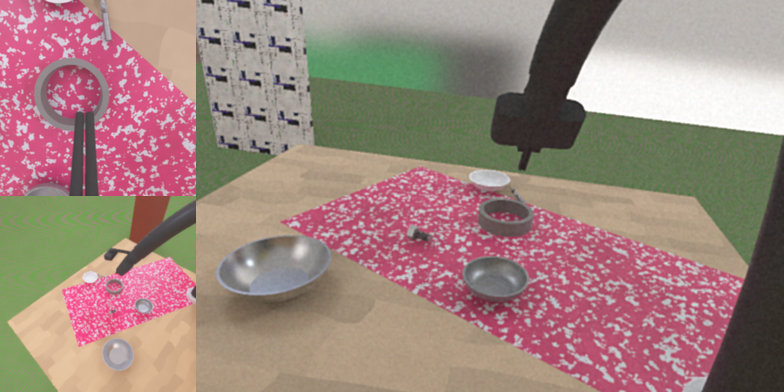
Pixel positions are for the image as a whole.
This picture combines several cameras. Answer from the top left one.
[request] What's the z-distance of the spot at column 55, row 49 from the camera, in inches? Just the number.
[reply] 6.7
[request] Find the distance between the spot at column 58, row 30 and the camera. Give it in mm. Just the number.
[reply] 164
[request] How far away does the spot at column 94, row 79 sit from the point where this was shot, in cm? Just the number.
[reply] 18.2
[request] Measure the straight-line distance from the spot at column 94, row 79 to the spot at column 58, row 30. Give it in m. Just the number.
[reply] 0.078
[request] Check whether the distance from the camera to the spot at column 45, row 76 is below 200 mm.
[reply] yep
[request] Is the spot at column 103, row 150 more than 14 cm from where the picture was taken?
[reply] yep
